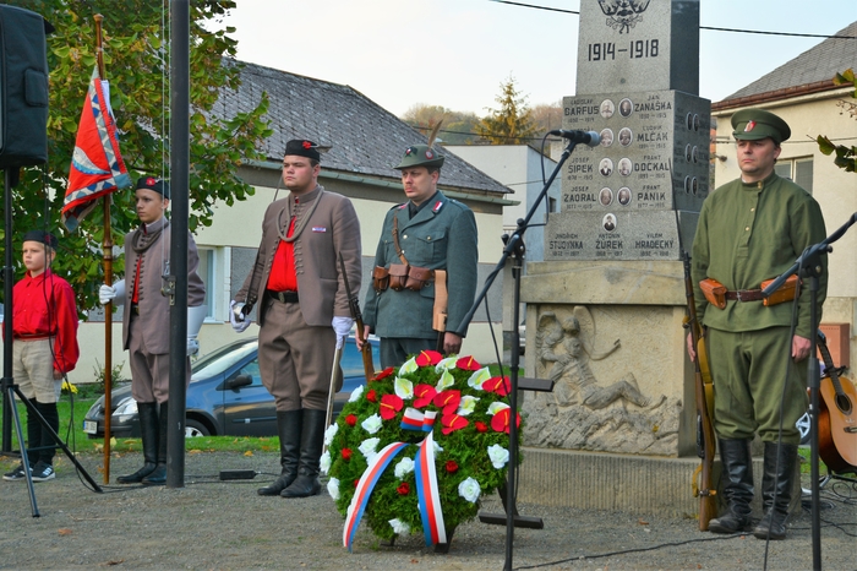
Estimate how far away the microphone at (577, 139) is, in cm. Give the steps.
Opposite edges: (547, 134), (601, 140)
Real size parallel to the image plane ≈ 24.6 cm
Apparent size = √((601 − 547)² + (140 − 134)²) = 54 px
Focal length ≈ 1190 px
Distance = focal length × real size / apparent size = 1190 × 24.6 / 54 = 542.1 cm
